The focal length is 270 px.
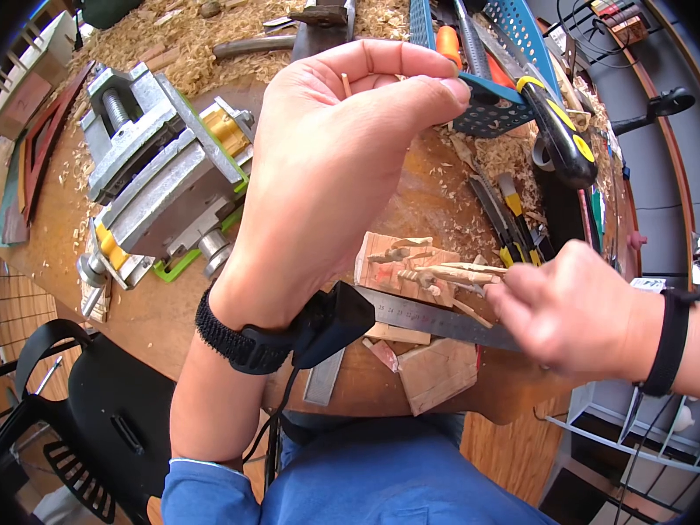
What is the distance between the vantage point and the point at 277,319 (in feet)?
0.400

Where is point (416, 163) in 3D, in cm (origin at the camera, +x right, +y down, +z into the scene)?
(7.3, -11.0, 27.7)

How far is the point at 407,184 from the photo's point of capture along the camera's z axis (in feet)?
0.896

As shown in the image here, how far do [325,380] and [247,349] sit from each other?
0.150 metres

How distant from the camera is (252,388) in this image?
18.4cm

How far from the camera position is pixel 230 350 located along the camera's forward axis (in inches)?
4.59

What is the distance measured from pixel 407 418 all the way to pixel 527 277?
364 mm

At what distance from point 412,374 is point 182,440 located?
0.784 feet

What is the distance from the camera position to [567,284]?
0.108m

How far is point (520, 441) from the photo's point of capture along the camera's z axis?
1.291 m

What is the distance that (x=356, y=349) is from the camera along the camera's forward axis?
0.855ft

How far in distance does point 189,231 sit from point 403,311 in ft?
0.673

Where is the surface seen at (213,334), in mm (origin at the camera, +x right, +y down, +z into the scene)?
(-66, 34, 115)

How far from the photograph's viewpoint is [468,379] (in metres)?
0.278

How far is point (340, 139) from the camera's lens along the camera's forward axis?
72mm

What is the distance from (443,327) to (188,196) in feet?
0.879

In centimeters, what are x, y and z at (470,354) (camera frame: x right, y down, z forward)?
(14.0, 10.6, 27.6)
